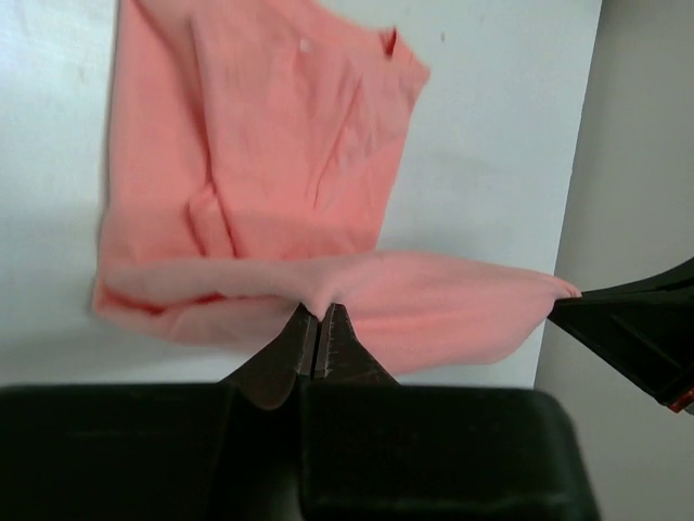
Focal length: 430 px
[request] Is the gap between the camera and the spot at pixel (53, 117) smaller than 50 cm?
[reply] Yep
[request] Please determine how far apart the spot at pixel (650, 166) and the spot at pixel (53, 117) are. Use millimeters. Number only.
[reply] 752
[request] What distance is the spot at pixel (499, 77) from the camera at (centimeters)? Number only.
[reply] 49.1
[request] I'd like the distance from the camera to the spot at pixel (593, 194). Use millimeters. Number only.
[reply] 686
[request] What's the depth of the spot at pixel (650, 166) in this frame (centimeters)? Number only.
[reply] 63.8
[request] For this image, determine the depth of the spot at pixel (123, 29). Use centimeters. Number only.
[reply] 23.1
